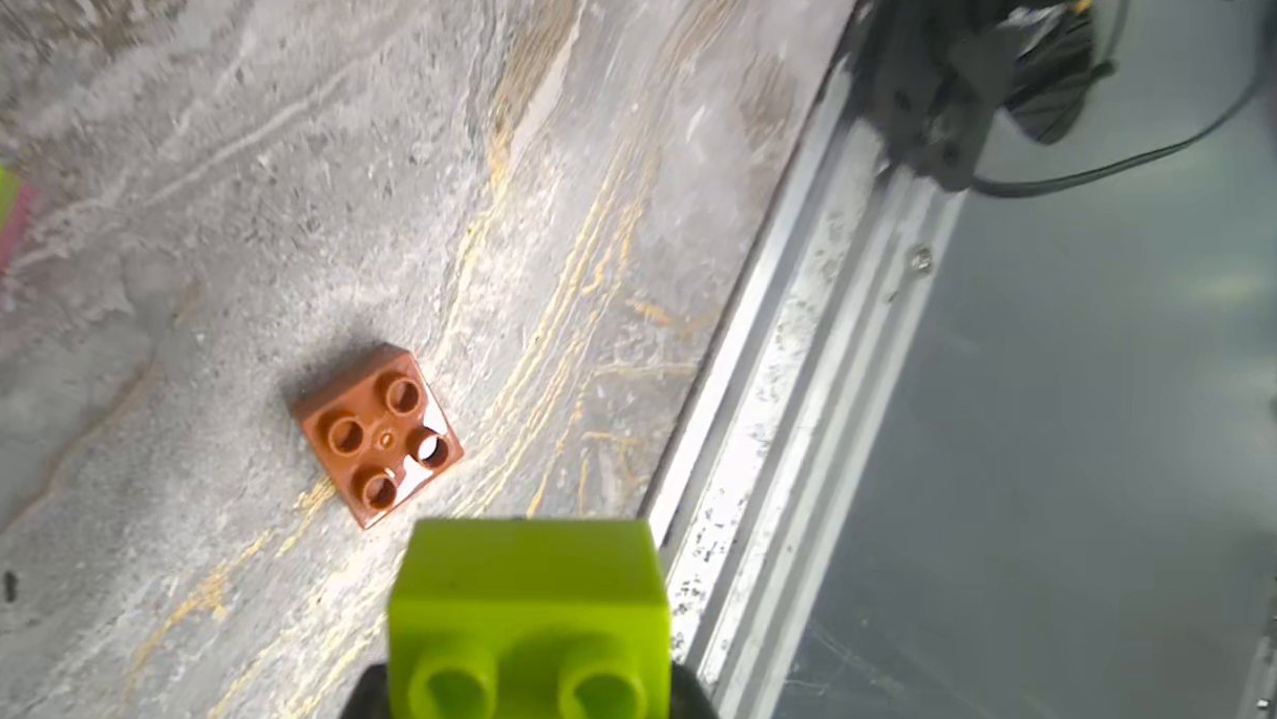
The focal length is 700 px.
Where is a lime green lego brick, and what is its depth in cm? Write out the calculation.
Location: (528, 619)
Opposite edges: (390, 698), (669, 698)
Size in pixels = 669 − 390 = 279 px
True size ≈ 2.9 cm
Distance from the camera = focal length × true size ÷ size in pixels = 700 × 2.9 ÷ 279 = 7.3 cm
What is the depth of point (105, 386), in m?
0.17
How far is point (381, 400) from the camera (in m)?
0.18
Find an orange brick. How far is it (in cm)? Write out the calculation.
Location: (379, 437)
Opposite edges: (342, 372), (419, 492)
Size in pixels = √((419 − 342)² + (492 − 372)²) = 143 px
True size ≈ 3.6 cm
Distance from the camera = focal length × true size ÷ size in pixels = 700 × 3.6 ÷ 143 = 17.6 cm
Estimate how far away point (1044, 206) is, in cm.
34.8
